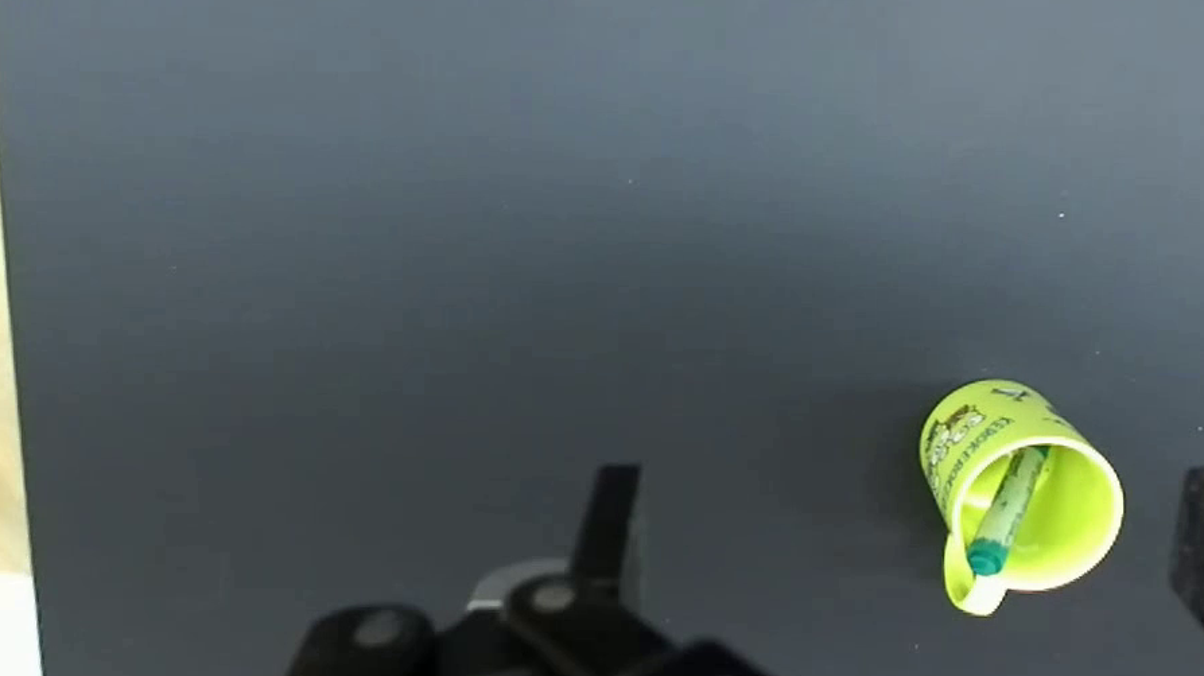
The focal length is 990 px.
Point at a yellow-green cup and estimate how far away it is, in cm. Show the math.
Position in the image: (991, 419)
Edges: (1002, 381), (1044, 589)
Apparent size = √((1044 - 1002)² + (589 - 381)²) = 212 px
Real size ≈ 11.8 cm
Depth = focal length · real size / apparent size = 990 · 11.8 / 212 = 55.1 cm
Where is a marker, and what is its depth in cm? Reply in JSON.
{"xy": [998, 527], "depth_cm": 50.4}
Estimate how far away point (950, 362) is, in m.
0.576
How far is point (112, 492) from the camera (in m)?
0.596
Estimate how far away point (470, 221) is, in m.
0.546
